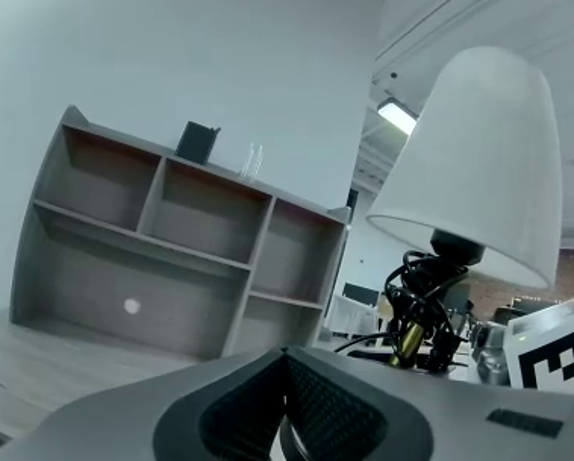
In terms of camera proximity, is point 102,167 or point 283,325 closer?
point 102,167

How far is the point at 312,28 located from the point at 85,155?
3.506 ft

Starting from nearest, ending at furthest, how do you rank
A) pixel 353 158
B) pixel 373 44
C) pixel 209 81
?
1. pixel 209 81
2. pixel 353 158
3. pixel 373 44

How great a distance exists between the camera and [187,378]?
71mm

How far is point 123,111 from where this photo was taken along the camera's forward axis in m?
0.588

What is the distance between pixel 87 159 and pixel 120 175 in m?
0.120

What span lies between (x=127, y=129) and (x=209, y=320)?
65.4 cm

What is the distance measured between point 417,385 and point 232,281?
680 mm

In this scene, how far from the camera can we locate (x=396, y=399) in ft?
0.192

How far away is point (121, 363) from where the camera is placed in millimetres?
451

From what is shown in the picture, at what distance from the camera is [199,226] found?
66.6cm

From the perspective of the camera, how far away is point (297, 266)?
2.593ft

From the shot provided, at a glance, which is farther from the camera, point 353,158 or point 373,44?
point 373,44

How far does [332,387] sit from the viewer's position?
0.072m

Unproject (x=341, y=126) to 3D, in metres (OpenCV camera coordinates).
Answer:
(0.226, -0.432, 0.895)

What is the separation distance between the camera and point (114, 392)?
0.176 ft

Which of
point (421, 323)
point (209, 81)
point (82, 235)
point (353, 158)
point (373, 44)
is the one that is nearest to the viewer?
point (421, 323)

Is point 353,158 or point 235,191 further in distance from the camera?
point 353,158

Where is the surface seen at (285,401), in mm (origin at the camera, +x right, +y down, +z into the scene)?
(-1, 84, 96)

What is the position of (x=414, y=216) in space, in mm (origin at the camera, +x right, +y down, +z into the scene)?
(74, -9, 124)

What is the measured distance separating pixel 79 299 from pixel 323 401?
77.8 cm

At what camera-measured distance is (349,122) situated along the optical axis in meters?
0.911

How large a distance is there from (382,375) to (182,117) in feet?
2.664
